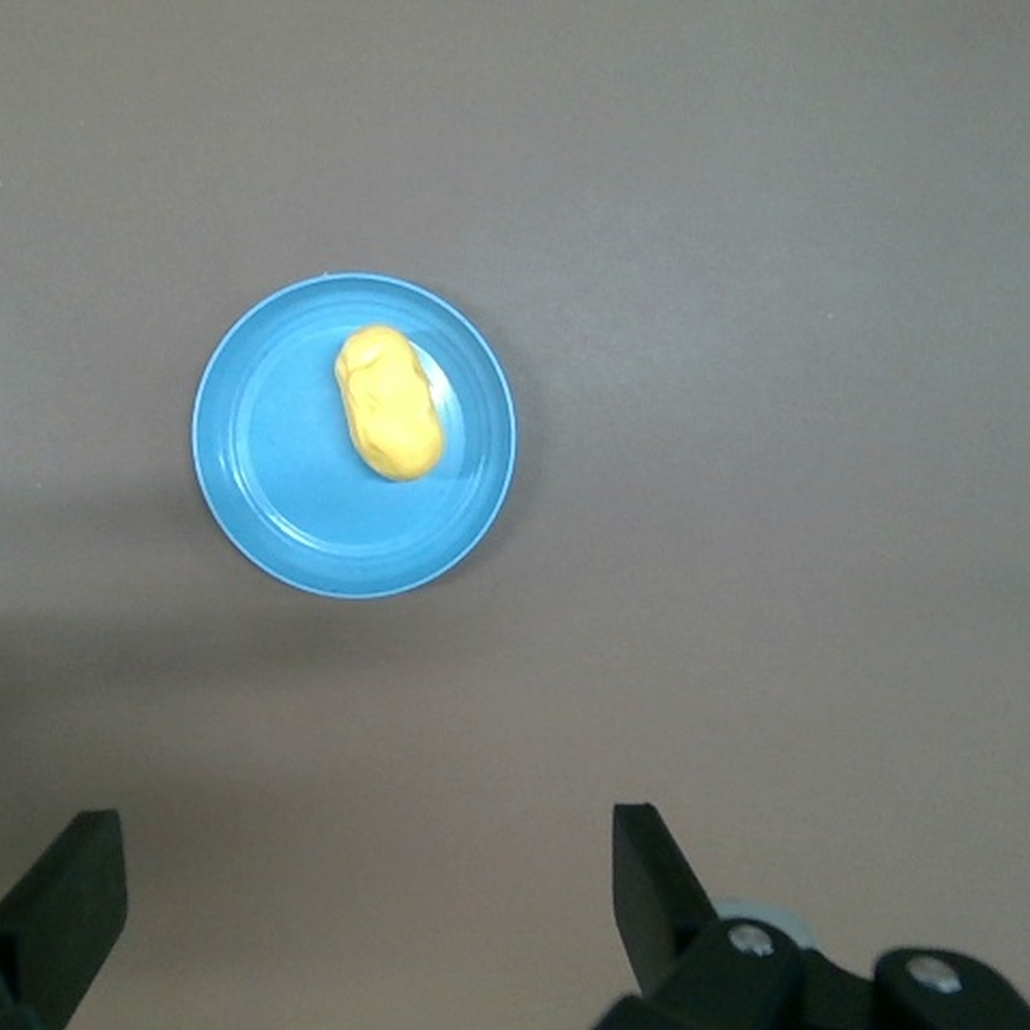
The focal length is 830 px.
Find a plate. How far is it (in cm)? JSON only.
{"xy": [340, 531], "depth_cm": 52.8}
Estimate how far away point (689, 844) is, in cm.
56.1
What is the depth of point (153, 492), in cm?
53.6
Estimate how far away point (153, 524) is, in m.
0.538
